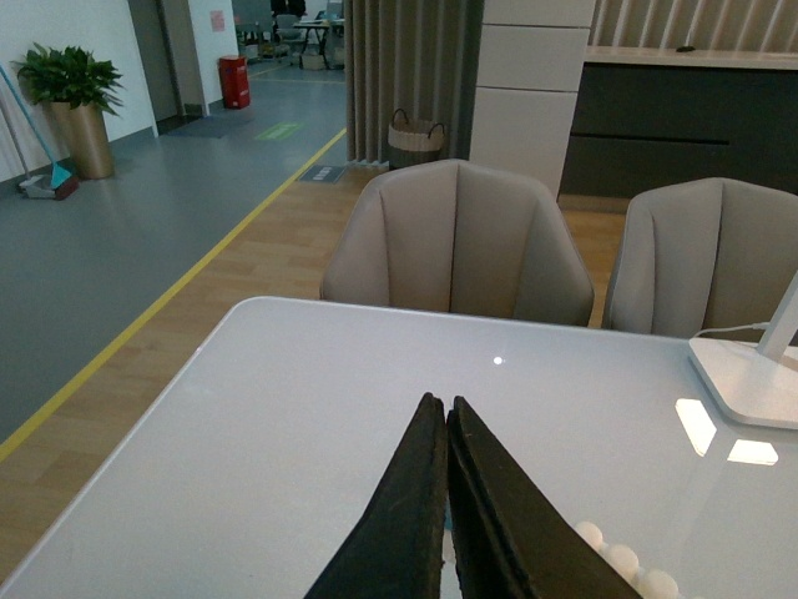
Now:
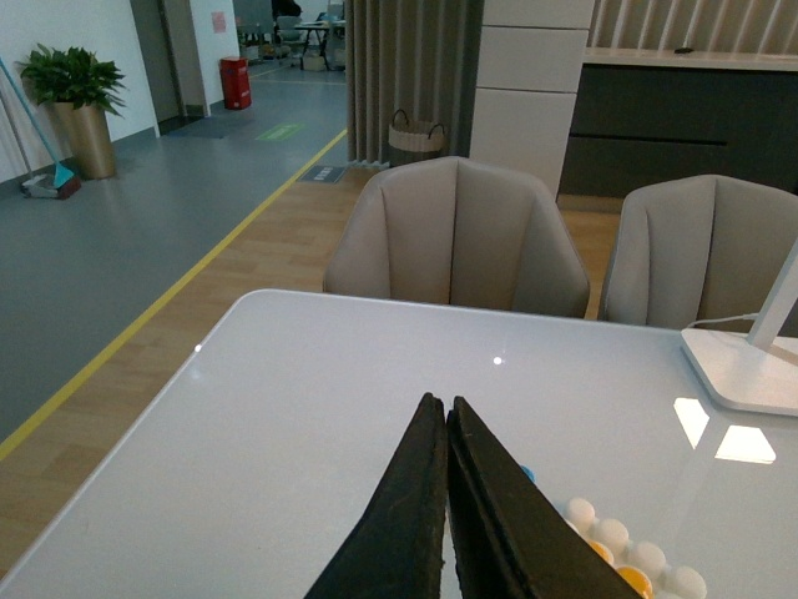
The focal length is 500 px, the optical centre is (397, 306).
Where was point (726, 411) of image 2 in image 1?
[735, 425]
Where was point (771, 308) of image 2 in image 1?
[783, 317]
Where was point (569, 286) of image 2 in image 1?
[572, 292]
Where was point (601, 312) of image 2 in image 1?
[606, 320]
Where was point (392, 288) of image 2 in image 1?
[391, 295]
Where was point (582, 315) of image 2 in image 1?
[586, 322]
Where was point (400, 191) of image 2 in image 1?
[399, 195]
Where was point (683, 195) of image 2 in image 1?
[690, 199]
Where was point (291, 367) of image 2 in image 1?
[286, 378]
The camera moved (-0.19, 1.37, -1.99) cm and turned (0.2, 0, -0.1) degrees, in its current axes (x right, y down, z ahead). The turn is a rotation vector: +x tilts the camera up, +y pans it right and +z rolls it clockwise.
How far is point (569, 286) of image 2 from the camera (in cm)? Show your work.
Match in image 1: (572, 292)
Lens distortion: small
With the camera's turn undone = (572, 292) rotated by (-0.2, 0, 0.1) degrees = (572, 294)
Disparity in y = 294 - 286 = 8 px, too small to triangulate
Depth by eye: about 83.6 cm
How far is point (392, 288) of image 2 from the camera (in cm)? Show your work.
Match in image 1: (391, 295)
Lens distortion: small
With the camera's turn undone = (391, 295) rotated by (-0.2, 0, 0.1) degrees = (391, 297)
Disparity in y = 297 - 288 = 9 px, too small to triangulate
Depth by eye: about 95.9 cm
